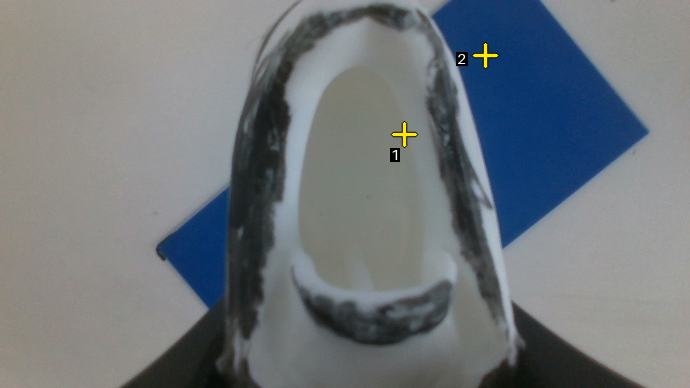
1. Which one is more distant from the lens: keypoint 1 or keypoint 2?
keypoint 2
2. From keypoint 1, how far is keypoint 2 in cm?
11.3
